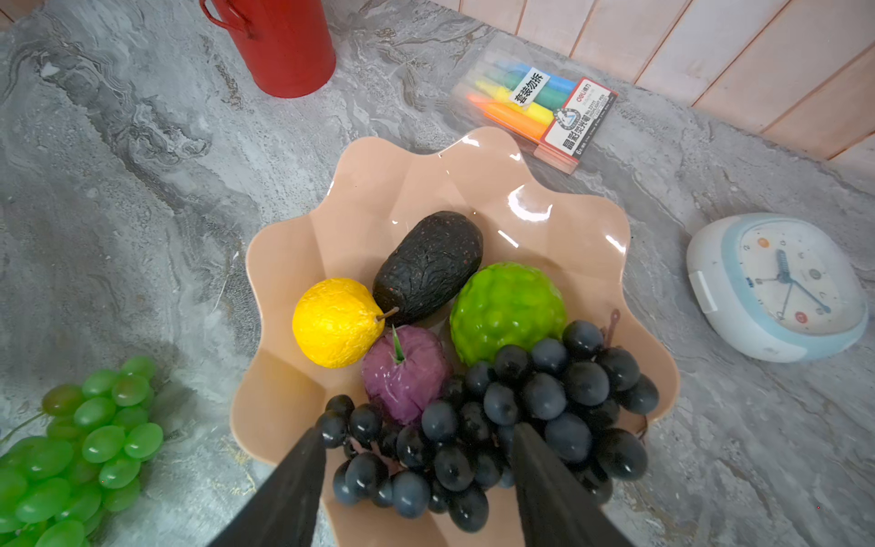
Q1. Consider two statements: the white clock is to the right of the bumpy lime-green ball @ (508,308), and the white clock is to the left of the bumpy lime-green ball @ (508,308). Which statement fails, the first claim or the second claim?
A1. the second claim

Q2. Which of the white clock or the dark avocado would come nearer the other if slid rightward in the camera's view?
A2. the dark avocado

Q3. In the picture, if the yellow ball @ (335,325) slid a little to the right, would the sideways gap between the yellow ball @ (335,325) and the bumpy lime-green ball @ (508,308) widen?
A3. no

